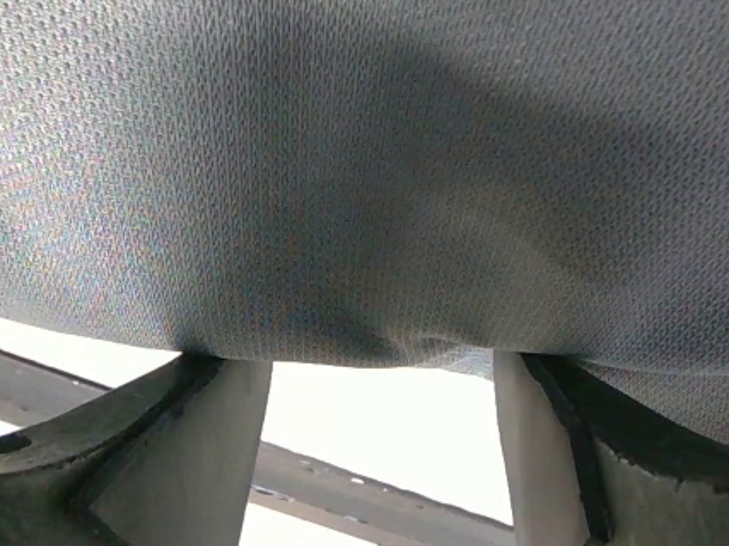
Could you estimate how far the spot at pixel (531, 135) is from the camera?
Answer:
Along the camera's viewing axis, the spot at pixel (531, 135) is 7.5 cm out.
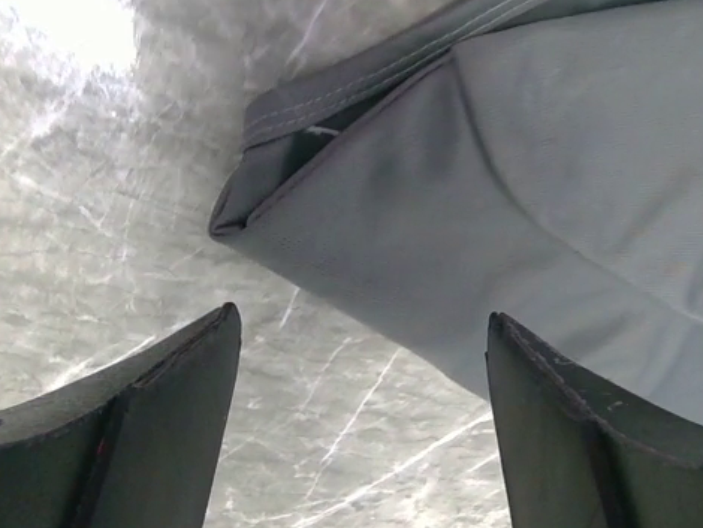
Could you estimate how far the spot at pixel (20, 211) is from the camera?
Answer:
Along the camera's viewing axis, the spot at pixel (20, 211) is 16.7 cm out.
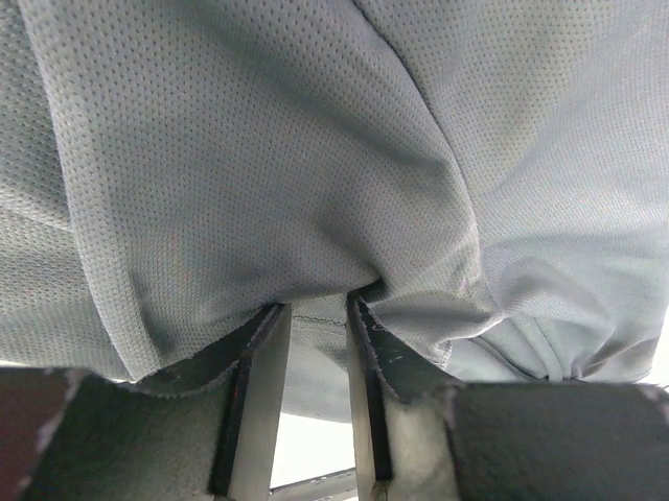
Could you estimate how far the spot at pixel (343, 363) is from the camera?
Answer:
Along the camera's viewing axis, the spot at pixel (343, 363) is 19.3 cm out.
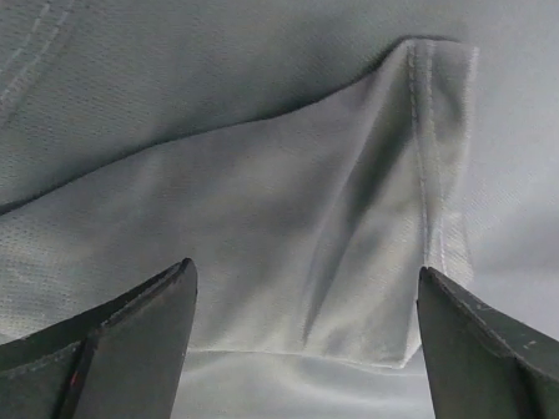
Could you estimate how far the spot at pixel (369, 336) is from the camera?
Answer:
Along the camera's viewing axis, the spot at pixel (369, 336) is 20.2 cm out.
